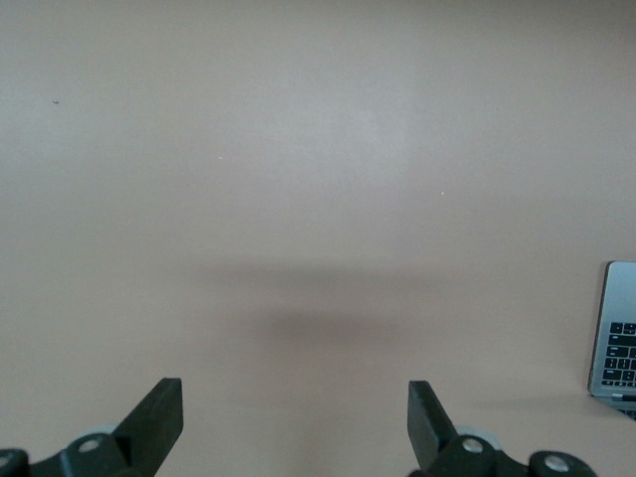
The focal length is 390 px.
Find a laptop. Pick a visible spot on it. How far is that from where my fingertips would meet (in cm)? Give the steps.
Where the fingertips would meet: at (296, 388), depth: about 16.4 cm
Laptop: at (612, 373), depth: about 58.0 cm
Ahead = object depth - fingertip depth = 58.0 - 16.4 = 41.6 cm
Right of the fingertips: about 45.3 cm
Down from the fingertips: about 13.6 cm
Straight-line distance = sqrt(ahead^2 + right^2 + down^2) = sqrt(41.6^2 + 45.3^2 + 13.6^2) = 63.0 cm
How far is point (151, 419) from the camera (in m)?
0.12
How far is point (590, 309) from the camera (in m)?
0.57
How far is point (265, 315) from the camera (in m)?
0.59
